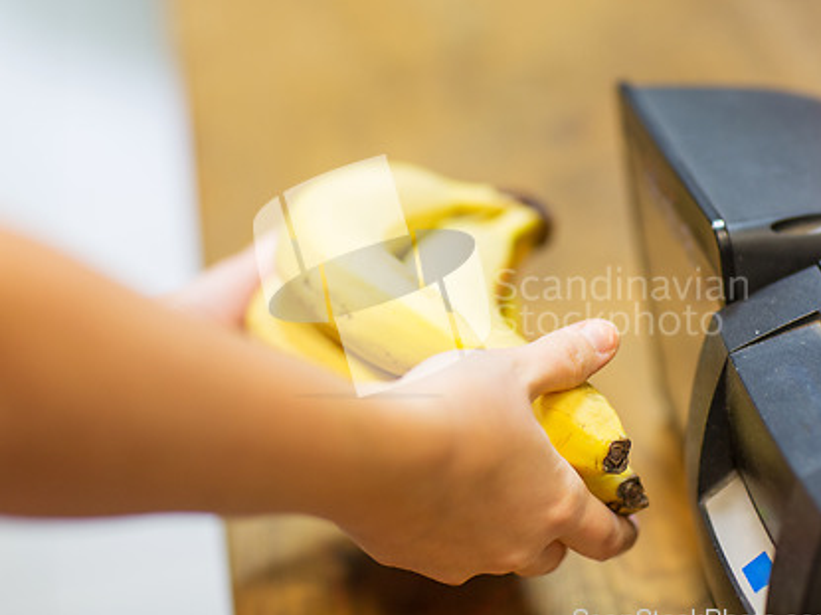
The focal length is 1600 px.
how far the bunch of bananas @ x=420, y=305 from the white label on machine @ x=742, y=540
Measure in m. 0.144 metres
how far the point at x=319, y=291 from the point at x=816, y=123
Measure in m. 0.210 metres
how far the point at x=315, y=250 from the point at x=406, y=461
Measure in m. 0.155 metres
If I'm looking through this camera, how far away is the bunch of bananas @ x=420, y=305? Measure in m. 0.591 metres
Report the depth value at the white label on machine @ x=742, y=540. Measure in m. 0.553 metres
